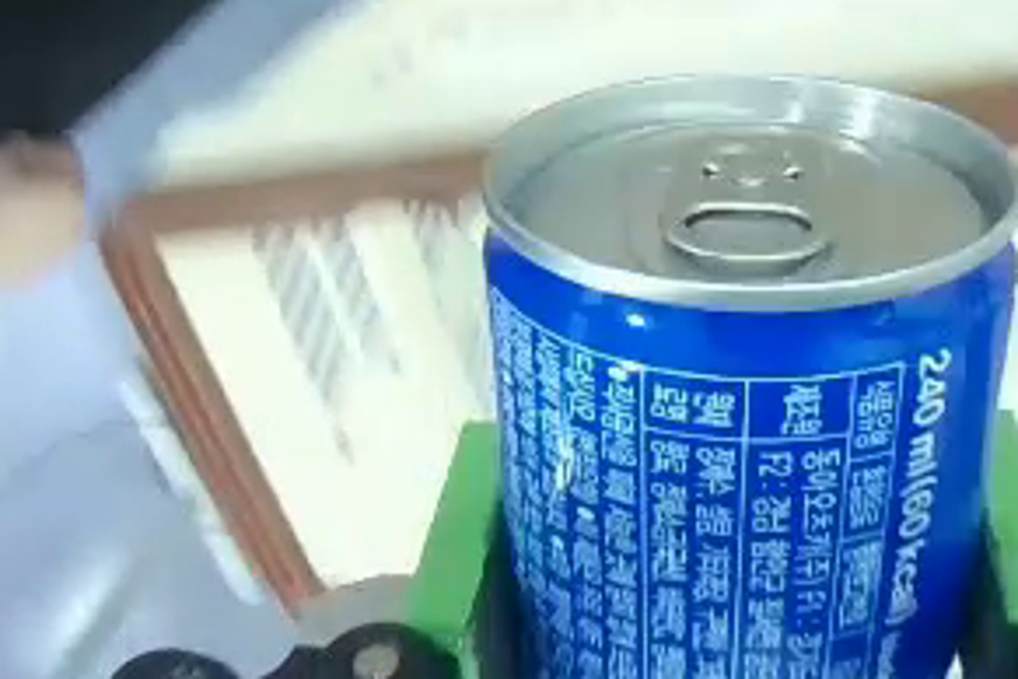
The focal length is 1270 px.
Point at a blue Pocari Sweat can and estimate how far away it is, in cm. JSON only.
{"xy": [746, 271], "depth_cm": 10.5}
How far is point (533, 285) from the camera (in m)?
0.109
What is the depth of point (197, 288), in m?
0.310
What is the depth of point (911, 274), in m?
0.104
